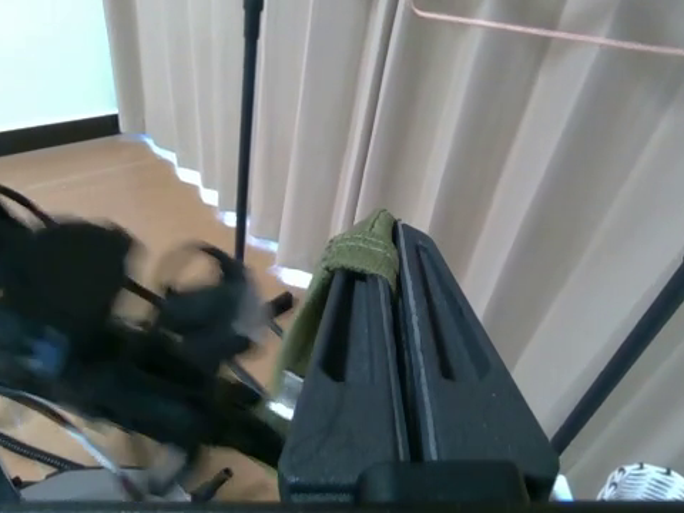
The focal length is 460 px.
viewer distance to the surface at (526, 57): 0.70 m
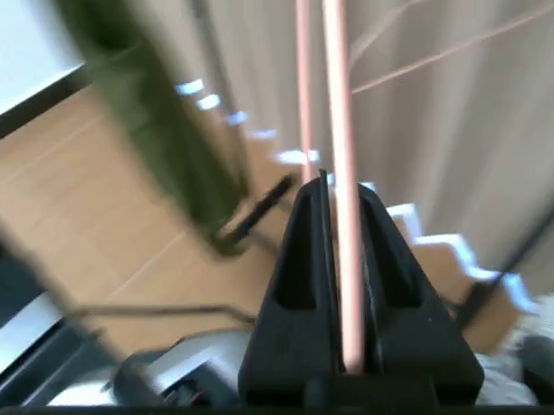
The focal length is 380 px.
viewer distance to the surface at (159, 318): 1.18 m
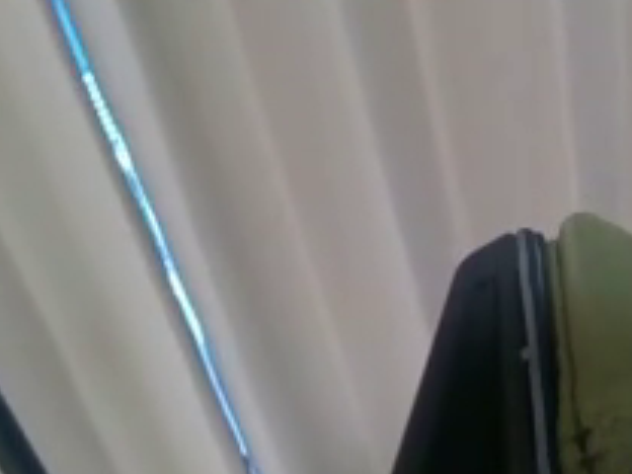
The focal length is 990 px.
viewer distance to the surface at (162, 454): 1.01 m
